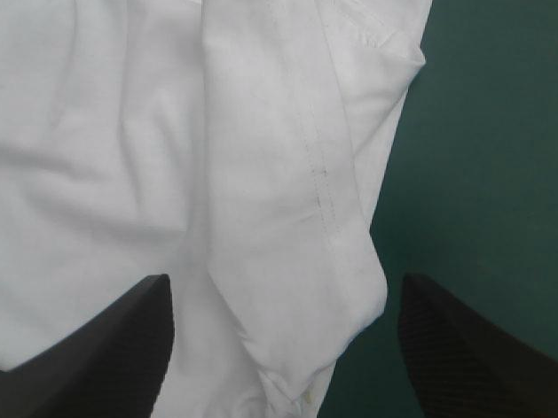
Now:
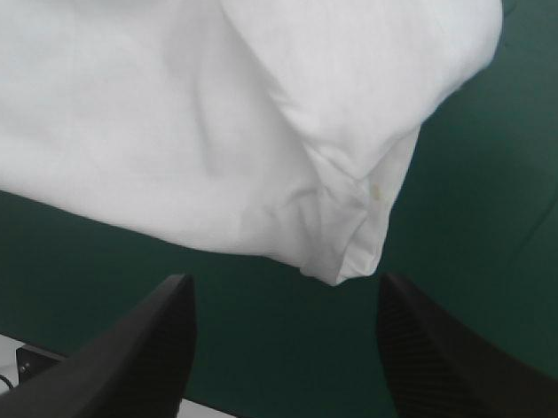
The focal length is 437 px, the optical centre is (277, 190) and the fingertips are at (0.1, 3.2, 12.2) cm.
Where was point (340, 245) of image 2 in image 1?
out of view
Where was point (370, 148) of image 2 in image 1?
[302, 377]
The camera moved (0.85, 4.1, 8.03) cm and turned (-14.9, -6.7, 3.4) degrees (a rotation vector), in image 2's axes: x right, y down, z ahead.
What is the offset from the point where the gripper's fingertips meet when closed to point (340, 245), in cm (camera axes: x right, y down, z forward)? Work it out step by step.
Same point in image 1: out of view, so can't triangulate
Depth by eye ≈ 15.9 cm
Right of the camera = (x - centre x) · depth / focal length = (340 - 277) · 15.9 / 437 = 2.3 cm
Down from the camera = (y - centre y) · depth / focal length = (245 - 190) · 15.9 / 437 = 2.0 cm
From the fingertips = (right, down, depth) - fingertips = (2.3, 2.0, 15.9) - (0.1, 3.2, 12.2) = (2.2, -1.2, 3.7) cm
If I closed now, would that point be between the fingertips? no
